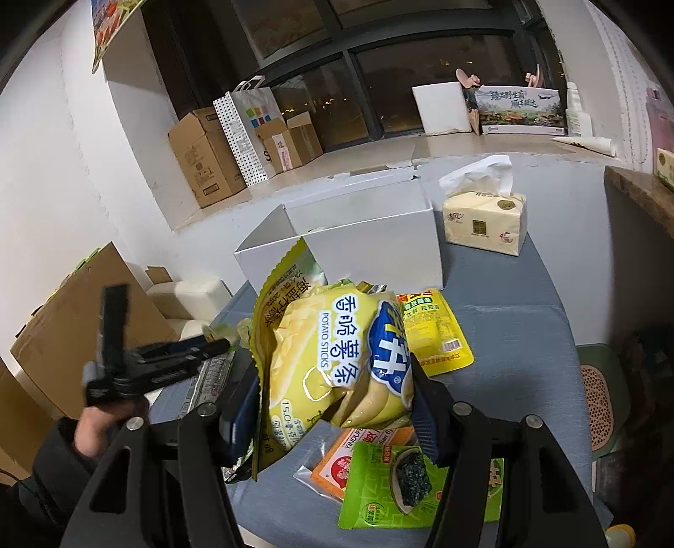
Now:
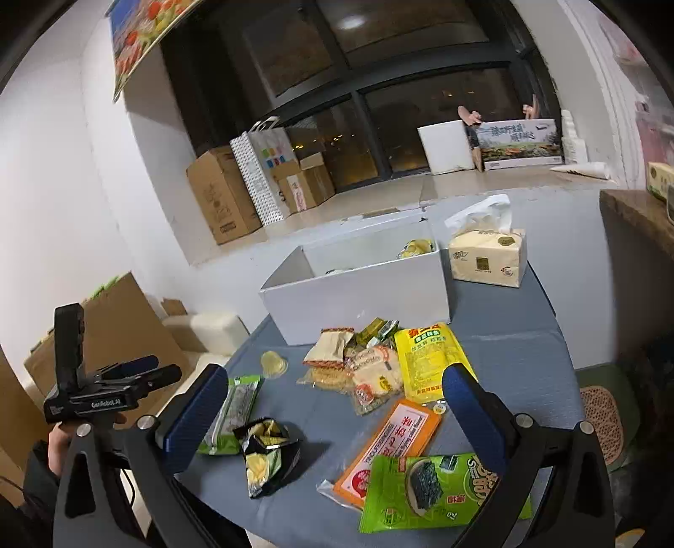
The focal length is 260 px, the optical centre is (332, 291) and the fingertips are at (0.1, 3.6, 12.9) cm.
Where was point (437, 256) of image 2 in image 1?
[429, 213]
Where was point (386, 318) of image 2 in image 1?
[373, 281]
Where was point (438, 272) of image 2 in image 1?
[431, 231]
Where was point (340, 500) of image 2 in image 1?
[318, 489]
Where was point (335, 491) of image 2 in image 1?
[313, 479]
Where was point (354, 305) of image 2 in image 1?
[337, 266]
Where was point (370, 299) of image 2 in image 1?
[355, 259]
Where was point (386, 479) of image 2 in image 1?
[368, 470]
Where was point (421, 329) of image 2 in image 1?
[410, 295]
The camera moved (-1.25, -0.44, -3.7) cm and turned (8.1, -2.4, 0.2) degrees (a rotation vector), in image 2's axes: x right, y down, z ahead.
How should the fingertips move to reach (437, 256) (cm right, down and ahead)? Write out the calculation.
Match in image 1: (429, 213)
Lens distortion: small
Without the rotation = (429, 213) rotated by (-8.1, 2.4, -0.2) degrees = (438, 250)
Shift in y = 250 − 256 = -6 px, too small to triangulate
Depth by eye ≈ 31.2 cm
Right of the camera ≈ 13.5 cm
Down from the camera ≈ -4.6 cm
From the fingertips = (right, down, depth) − fingertips = (13.5, -4.6, 31.2) − (0.1, 3.6, 12.9) = (13.4, -8.2, 18.3) cm
Between the fingers? no
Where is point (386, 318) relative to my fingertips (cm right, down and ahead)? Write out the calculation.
Match in image 1: (373, 281)
Lens distortion: small
Without the rotation = (373, 281) rotated by (-8.1, 2.4, -0.2) degrees = (385, 318)
Shift in x = 385 − 386 = -1 px, too small to triangulate
Depth by eye ≈ 37.9 cm
Right of the camera ≈ 8.1 cm
Down from the camera ≈ 3.9 cm
From the fingertips = (right, down, depth) − fingertips = (8.1, 3.9, 37.9) − (0.1, 3.6, 12.9) = (8.0, 0.3, 25.0) cm
Between the fingers? no
